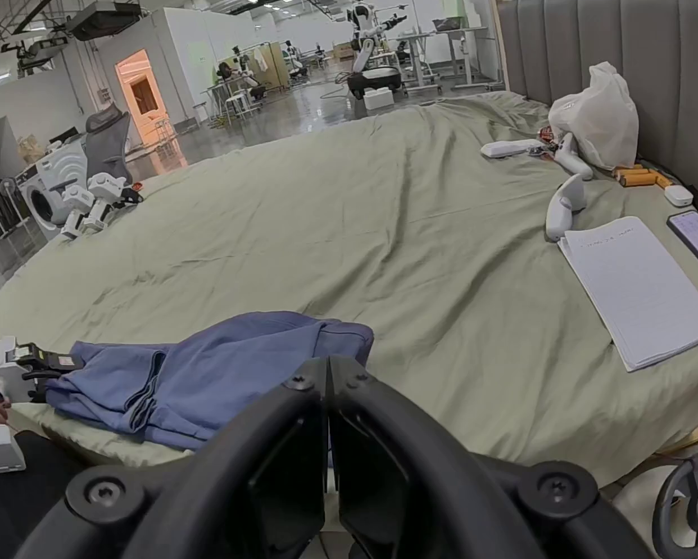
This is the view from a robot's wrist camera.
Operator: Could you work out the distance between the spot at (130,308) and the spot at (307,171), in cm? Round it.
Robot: 53 centimetres
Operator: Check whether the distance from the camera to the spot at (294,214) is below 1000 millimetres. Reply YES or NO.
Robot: YES
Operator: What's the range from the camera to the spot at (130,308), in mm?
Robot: 480 millimetres
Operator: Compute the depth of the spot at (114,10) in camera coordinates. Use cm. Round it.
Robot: 365 centimetres
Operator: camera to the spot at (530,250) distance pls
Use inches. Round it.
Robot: 15 inches
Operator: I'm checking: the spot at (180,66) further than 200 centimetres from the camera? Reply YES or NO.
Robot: YES
